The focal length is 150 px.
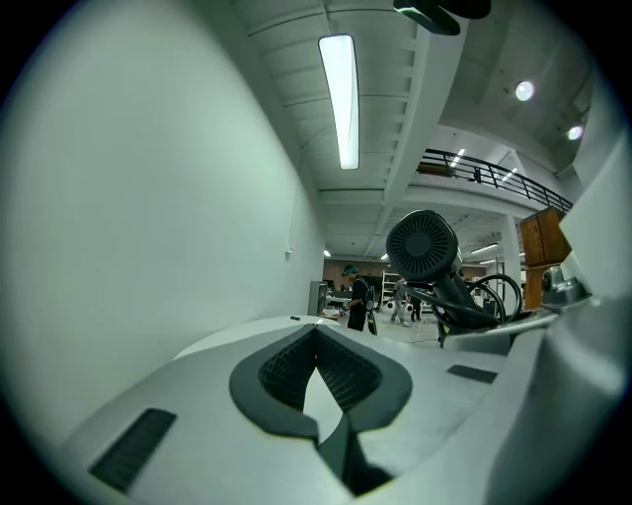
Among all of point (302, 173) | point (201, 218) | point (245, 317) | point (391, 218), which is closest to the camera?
point (201, 218)

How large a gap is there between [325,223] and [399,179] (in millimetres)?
1843

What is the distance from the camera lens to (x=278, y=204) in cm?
120.7

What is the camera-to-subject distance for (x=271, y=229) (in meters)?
1.109

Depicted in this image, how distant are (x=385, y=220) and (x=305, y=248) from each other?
2.094 m

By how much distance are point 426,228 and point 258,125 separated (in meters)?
1.172

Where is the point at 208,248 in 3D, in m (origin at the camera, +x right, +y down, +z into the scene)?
(-0.481, -0.017, 0.588)

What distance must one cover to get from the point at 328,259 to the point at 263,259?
5.227 meters

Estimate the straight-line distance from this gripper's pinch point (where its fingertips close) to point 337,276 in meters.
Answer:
6.003

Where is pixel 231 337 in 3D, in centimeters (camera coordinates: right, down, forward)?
(-39.5, 40.3, 58.8)

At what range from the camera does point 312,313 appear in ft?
7.368

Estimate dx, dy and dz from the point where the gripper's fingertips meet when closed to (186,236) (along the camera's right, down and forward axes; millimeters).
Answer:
(-514, -114, 363)

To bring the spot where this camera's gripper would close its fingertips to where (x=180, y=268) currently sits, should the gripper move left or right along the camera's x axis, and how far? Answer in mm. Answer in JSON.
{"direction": "left", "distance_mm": 527}

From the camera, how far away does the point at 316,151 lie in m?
1.671

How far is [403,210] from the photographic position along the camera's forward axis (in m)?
2.870

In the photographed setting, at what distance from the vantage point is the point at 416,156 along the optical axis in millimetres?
1263

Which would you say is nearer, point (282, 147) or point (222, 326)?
point (222, 326)

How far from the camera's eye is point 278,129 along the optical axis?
3.411ft

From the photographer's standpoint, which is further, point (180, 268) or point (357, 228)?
point (357, 228)

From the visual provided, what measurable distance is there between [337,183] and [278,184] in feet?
4.757

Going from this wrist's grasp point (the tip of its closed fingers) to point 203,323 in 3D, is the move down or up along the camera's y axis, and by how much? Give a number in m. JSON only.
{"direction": "down", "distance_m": 0.271}

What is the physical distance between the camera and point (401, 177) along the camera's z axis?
1.654m

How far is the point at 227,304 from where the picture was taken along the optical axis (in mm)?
700

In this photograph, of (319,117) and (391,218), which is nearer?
(319,117)

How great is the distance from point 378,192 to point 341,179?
719mm

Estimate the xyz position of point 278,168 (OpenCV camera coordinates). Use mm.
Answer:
(-311, -700, 1135)

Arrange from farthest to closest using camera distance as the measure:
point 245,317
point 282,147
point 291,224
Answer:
point 291,224 > point 282,147 > point 245,317
